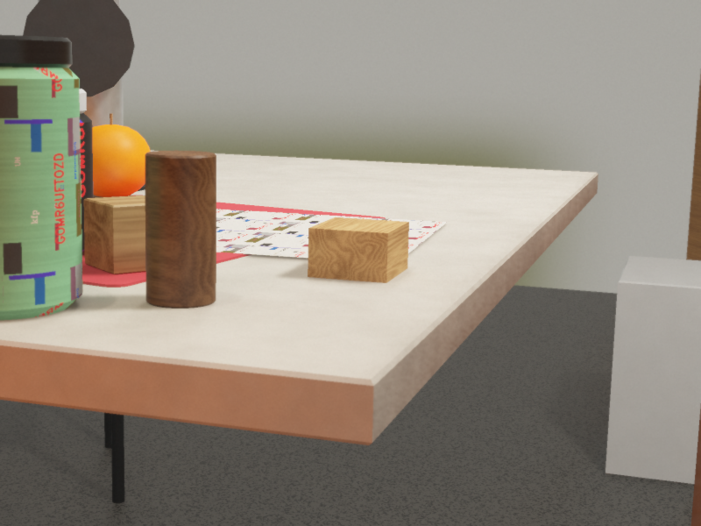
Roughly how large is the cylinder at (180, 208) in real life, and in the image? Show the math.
Physical size ~ 8.1 cm
Edge pixels: (180, 151), (180, 308)
Apparent size = 308 - 151 = 157 px
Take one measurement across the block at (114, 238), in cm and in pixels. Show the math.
Physical size ~ 4.7 cm
Edge pixels: (114, 197), (114, 274)
Apparent size = 274 - 197 = 77 px
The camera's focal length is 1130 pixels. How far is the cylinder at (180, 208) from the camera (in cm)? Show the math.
Distance from the camera = focal length * physical size / apparent size = 1130 * 8.1 / 157 = 58.3 cm
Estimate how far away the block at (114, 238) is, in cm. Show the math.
Distance from the camera = focal length * physical size / apparent size = 1130 * 4.7 / 77 = 69.0 cm
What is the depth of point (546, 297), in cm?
498.7
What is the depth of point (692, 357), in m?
2.708
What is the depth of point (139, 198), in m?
0.696
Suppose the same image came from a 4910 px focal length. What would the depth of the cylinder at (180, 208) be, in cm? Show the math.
Distance from the camera = focal length * physical size / apparent size = 4910 * 8.1 / 157 = 253.3 cm
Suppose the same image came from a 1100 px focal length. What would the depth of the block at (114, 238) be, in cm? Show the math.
Distance from the camera = focal length * physical size / apparent size = 1100 * 4.7 / 77 = 67.1 cm
